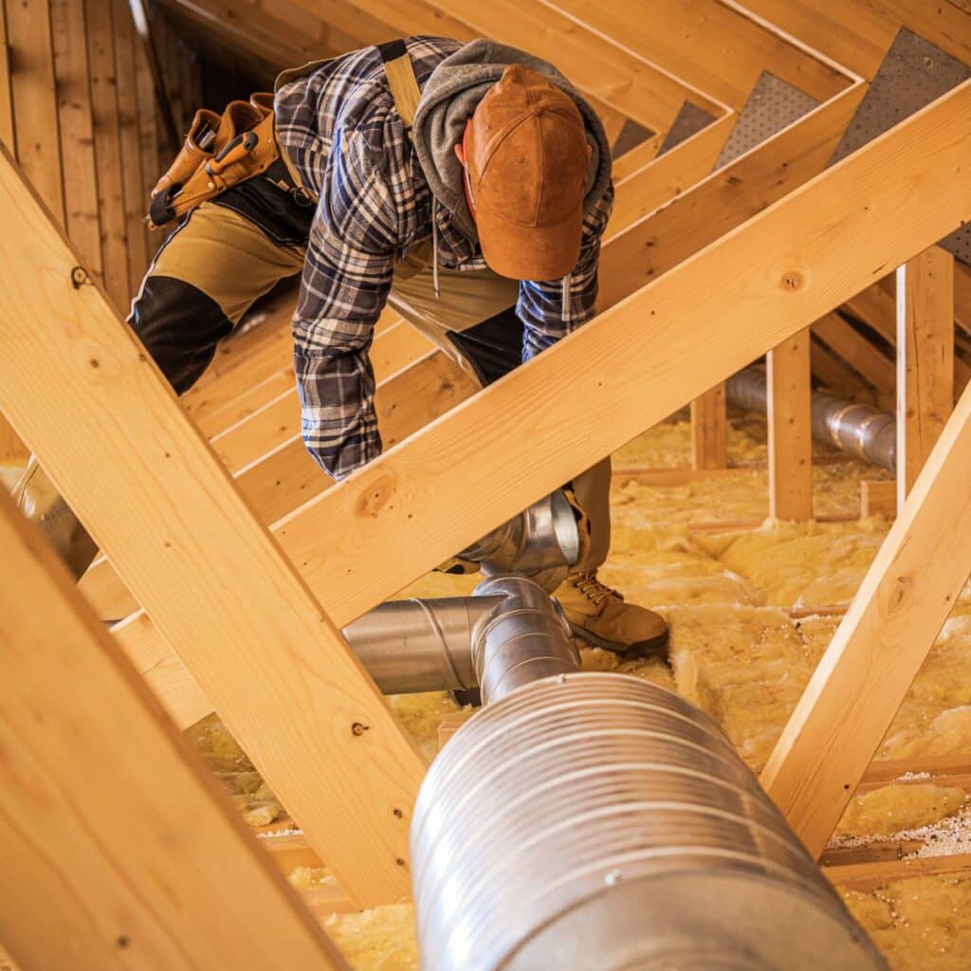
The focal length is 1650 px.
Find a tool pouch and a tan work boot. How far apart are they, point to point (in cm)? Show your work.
Tool pouch: pixel (216, 157), depth ≈ 248.4 cm
Tan work boot: pixel (53, 518), depth ≈ 241.6 cm
Gap in the image plane ≈ 58.8 cm
Depth gap = 248.4 - 241.6 = 6.8 cm
Straight-line distance = √(gap in the image plane² + depth gap²) = √(58.8² + 6.8²) = 59.2 cm
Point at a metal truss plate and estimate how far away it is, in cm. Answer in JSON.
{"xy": [764, 116], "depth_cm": 337.4}
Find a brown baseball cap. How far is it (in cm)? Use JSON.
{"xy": [527, 176], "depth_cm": 200.7}
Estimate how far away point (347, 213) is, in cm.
218.9
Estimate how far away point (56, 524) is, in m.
2.416
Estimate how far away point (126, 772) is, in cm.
135.0
